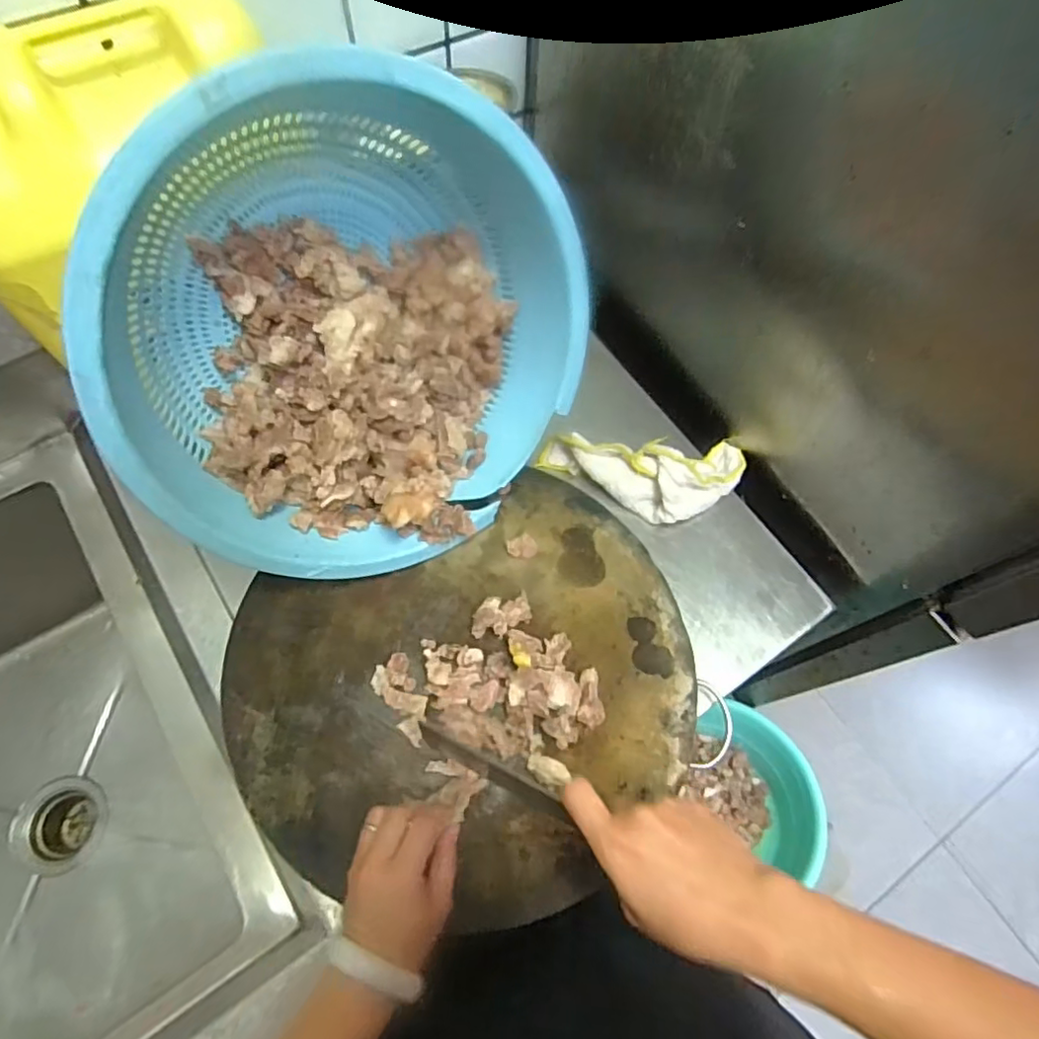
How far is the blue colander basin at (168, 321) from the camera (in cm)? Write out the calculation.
Edges: (326, 46), (326, 580)
True size: about 45.0 cm
Size in pixels = 580 - 46 = 534 px
Focal length: about 610 px
Distance from the camera = focal length * true size / size in pixels = 610 * 45.0 / 534 = 51.4 cm
